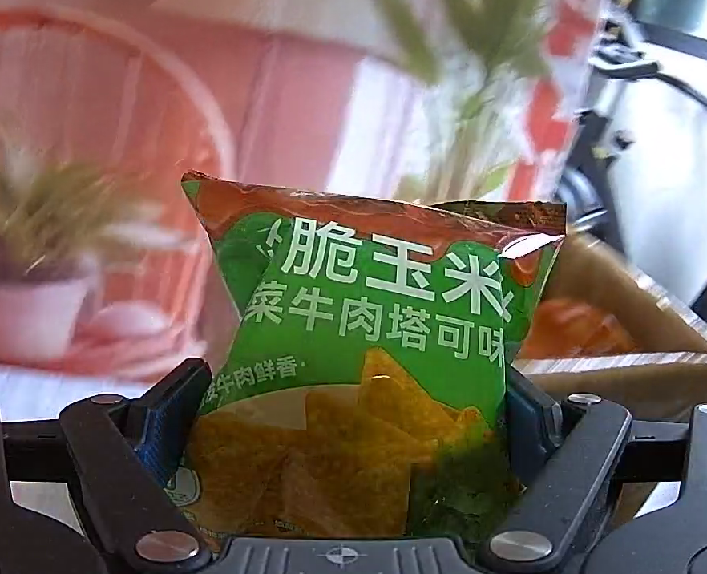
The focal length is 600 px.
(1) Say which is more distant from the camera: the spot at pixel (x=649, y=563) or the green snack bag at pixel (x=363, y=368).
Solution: the green snack bag at pixel (x=363, y=368)
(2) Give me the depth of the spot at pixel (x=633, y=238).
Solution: about 62.5 in
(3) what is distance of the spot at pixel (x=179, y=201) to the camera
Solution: about 21.8 in
